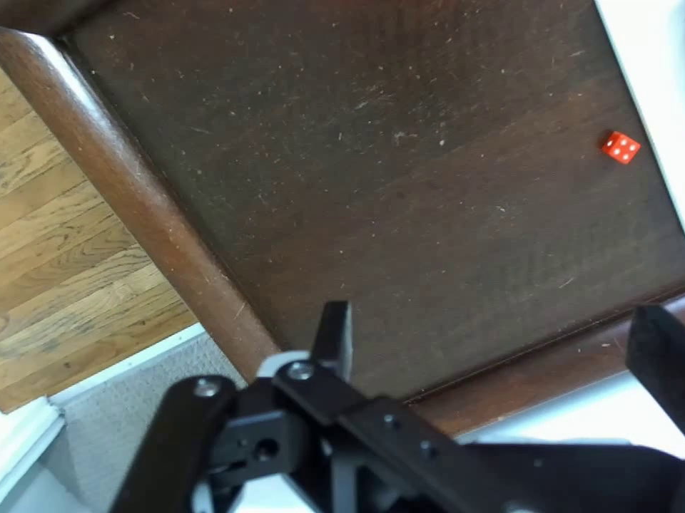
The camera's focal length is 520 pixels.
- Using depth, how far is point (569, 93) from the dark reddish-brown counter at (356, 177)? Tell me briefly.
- Roughly 6.1 inches in a straight line.
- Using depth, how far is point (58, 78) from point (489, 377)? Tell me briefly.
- Roughly 14.9 inches in a straight line.
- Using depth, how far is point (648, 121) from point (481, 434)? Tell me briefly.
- Roughly 10.7 inches in a straight line.
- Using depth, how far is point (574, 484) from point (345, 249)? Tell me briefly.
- Roughly 12.7 inches in a straight line.
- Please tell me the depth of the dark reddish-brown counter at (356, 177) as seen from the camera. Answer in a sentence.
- The depth is 14.8 inches.
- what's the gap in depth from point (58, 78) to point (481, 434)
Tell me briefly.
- Approximately 2.9 inches.
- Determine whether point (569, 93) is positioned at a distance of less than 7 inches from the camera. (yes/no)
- no
